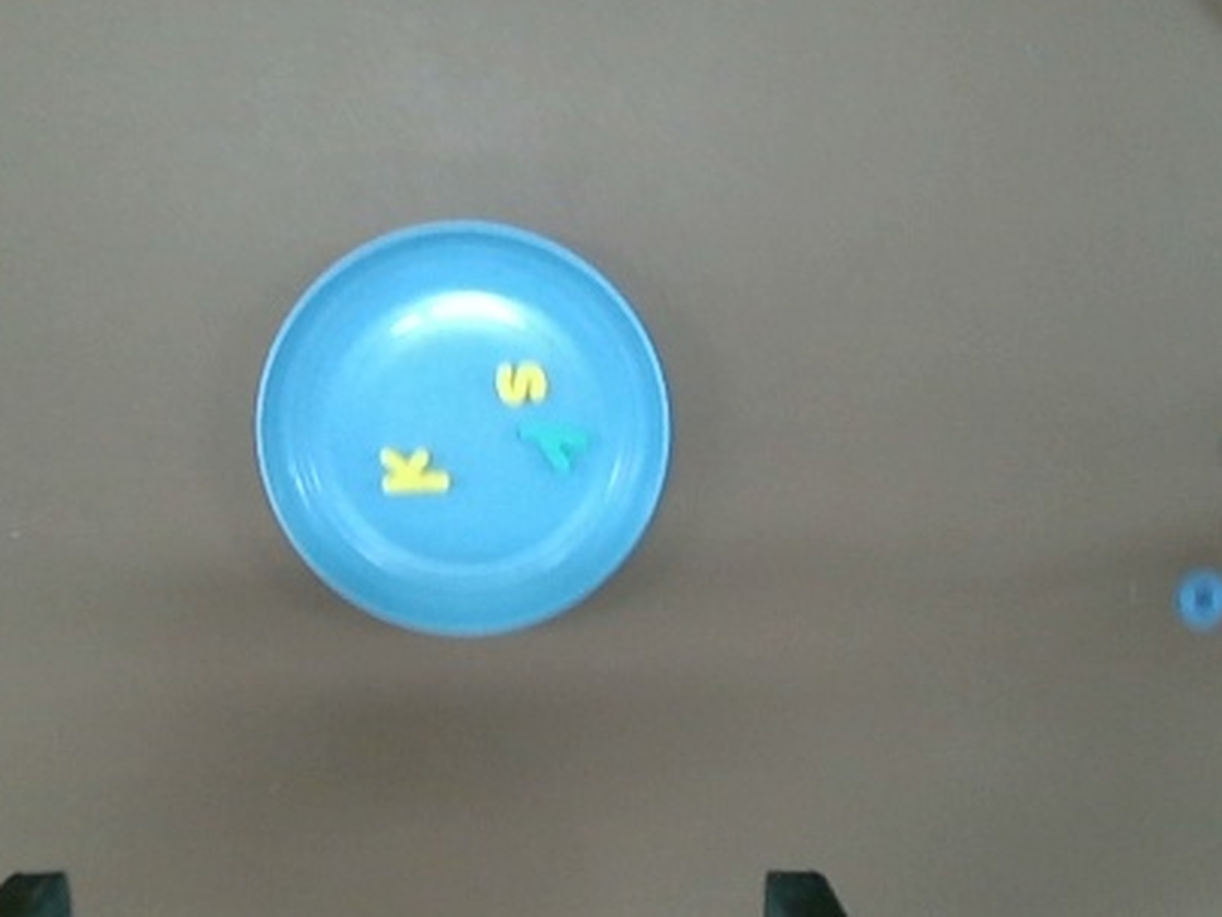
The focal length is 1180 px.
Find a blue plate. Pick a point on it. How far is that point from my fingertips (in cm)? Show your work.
Where the fingertips would meet: pixel (422, 898), depth ≈ 16.4 cm
Blue plate: pixel (464, 397), depth ≈ 57.9 cm
Ahead = object depth − fingertip depth = 57.9 − 16.4 = 41.5 cm
Right of the fingertips ≈ -0.5 cm
Down from the fingertips ≈ -9.0 cm
Straight-line distance = √(ahead² + right² + down²) = √(41.5² + (-0.5)² + (-9.0)²) = 42.5 cm
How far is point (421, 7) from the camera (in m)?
0.56
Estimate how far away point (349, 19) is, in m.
0.56
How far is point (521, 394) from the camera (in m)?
0.58
